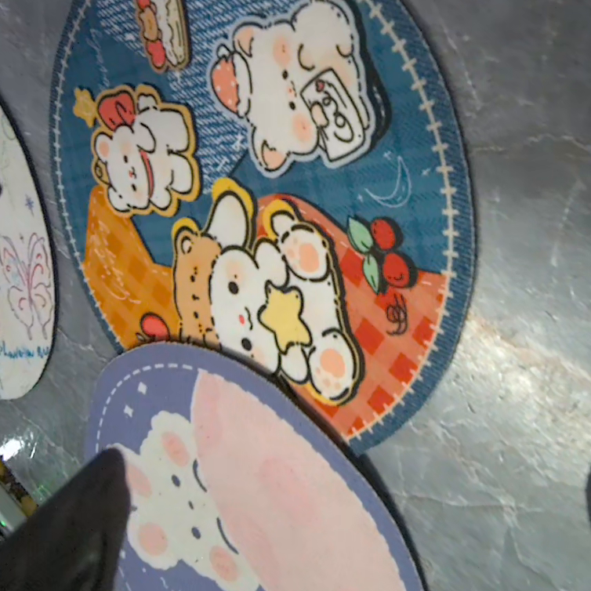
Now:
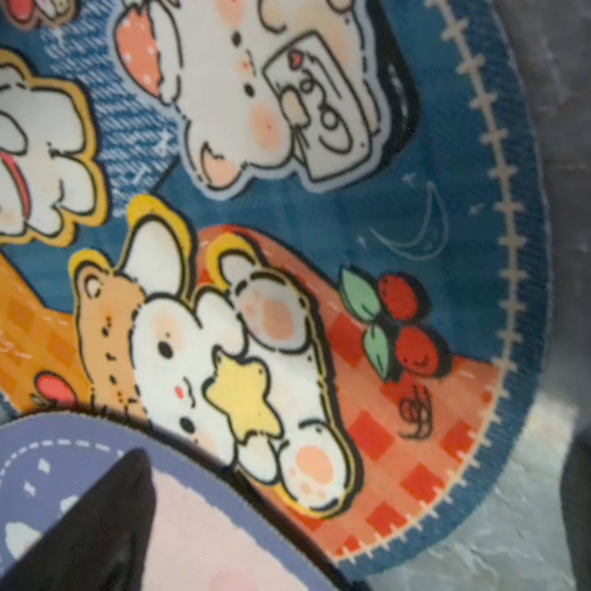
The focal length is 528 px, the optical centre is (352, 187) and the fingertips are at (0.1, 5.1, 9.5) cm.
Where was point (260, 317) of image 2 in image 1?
[297, 257]
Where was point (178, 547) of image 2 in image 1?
[237, 442]
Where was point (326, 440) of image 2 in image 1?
[340, 343]
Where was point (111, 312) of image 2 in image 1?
[197, 263]
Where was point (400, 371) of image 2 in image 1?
[386, 285]
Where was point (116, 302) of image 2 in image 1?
[201, 255]
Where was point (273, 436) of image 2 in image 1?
[304, 344]
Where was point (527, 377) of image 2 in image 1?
[463, 281]
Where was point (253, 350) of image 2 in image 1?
[292, 281]
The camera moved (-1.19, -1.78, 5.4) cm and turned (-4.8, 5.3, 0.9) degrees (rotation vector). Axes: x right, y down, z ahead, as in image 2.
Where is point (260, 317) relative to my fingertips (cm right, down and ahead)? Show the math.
Same point in image 1: (297, 257)
Lens distortion: small
Corrected for the turn = (297, 257) rotated by (4.8, -5.3, -0.9) degrees = (248, 214)
Shift in y = 214 - 317 = -103 px
Pixels from centre = 214 - 187 = 27 px
Depth = (focal length * move down - pixels from centre * move ahead) / shift = (528 * (-1.78) - 27 * 5.4) / (-103) = (-939.84 - 145.8) / (-103) = -1085.64 / (-103) = 10.5 cm
Right of the camera ≈ -1.8 cm
Down from the camera ≈ 2.4 cm
From the fingertips = (right, down, depth) - fingertips = (-1.8, 2.4, 10.5) - (0.1, 5.1, 9.5) = (-1.9, -2.7, 1.0) cm
Is that point where the fingertips would close? no
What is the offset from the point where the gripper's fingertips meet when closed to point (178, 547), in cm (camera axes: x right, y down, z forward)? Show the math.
Same point in image 1: (237, 442)
Lens distortion: small
Corrected for the turn = (237, 442) rotated by (4.8, -5.3, -0.9) degrees = (194, 397)
Shift in y = 397 - 547 = -150 px
Pixels from centre = 397 - 187 = 210 px
Depth = (focal length * move down - pixels from centre * move ahead) / shift = (528 * (-1.78) - 210 * 5.4) / (-150) = (-939.84 - 1134) / (-150) = -2073.84 / (-150) = 13.8 cm
Right of the camera ≈ -4.6 cm
Down from the camera ≈ 8.8 cm
From the fingertips = (right, down, depth) - fingertips = (-4.6, 8.8, 13.8) - (0.1, 5.1, 9.5) = (-4.7, 3.7, 4.3) cm
Is that point where the fingertips would close? no
